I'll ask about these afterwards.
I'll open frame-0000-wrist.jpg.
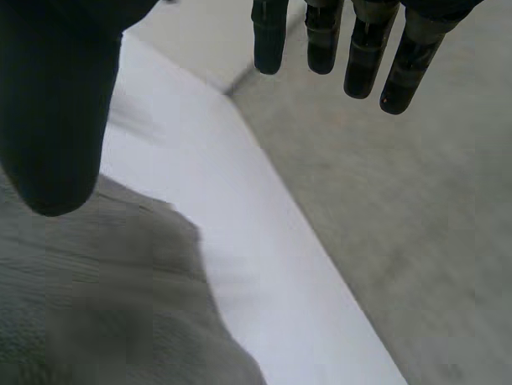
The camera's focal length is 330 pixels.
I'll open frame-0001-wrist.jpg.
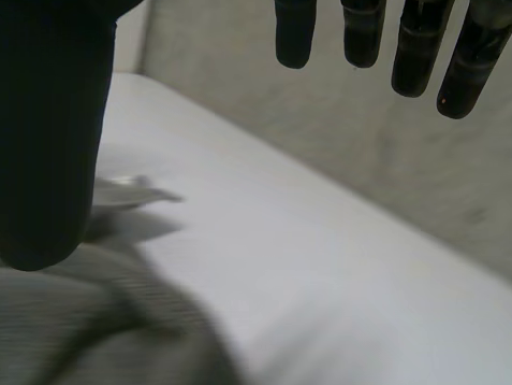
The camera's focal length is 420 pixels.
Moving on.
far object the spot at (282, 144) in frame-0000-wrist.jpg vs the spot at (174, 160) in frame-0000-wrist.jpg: The spot at (282, 144) in frame-0000-wrist.jpg.
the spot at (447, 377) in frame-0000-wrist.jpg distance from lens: 51 cm.
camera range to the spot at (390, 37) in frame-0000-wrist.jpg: 67 cm.
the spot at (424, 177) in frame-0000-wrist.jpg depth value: 59 cm.
